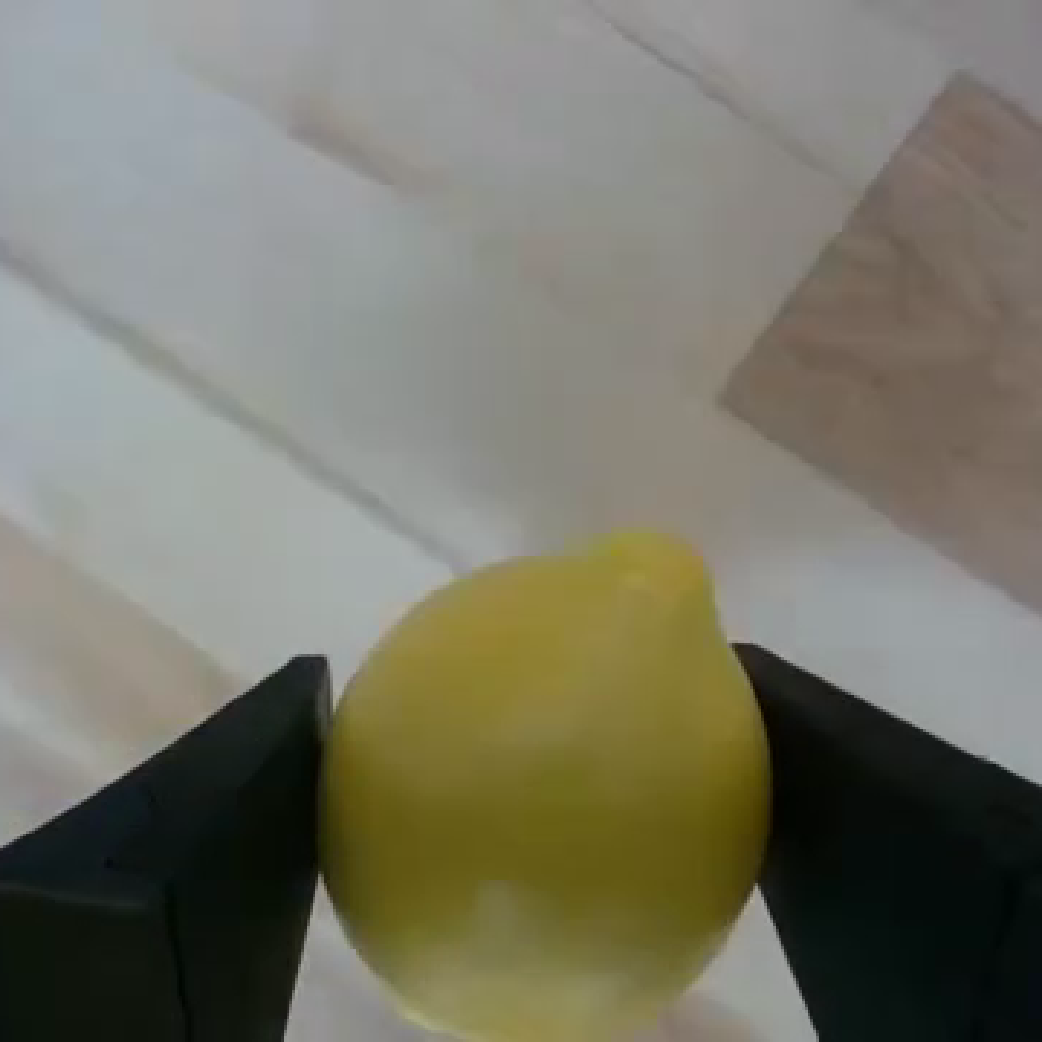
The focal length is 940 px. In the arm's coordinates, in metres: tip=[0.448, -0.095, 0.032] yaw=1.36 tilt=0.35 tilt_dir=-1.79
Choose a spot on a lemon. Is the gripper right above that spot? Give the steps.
Lemon: pixel (542, 782)
Going straight down, the gripper lands at: (521, 693)
Gap right in the picture ~ 0.009 m
Gap up in the picture ~ 0.009 m, ignoring height (the point only appears below the landing spot because of the viewpoint)
Picture right, in the arm's axes = (cos(yaw), sin(yaw)) = (cos(1.36), sin(1.36)) = (0.209, 0.978)
Picture up, in the arm's axes = (-sin(yaw), cos(yaw)) = (-0.978, 0.209)
Move = gap right * picture right + gap up * picture up = 0.009 * (0.209, 0.978) + 0.009 * (-0.978, 0.209) = (-0.007, 0.011) m
Target = tip + move = (0.448, -0.095) + (-0.007, 0.011) = (0.441, -0.084) m
Length of the move = sqrt((-0.007)**2 + 0.011**2) = 0.013 m
Lined up (within 0.02 m)? 0.013 < 0.02, so yes
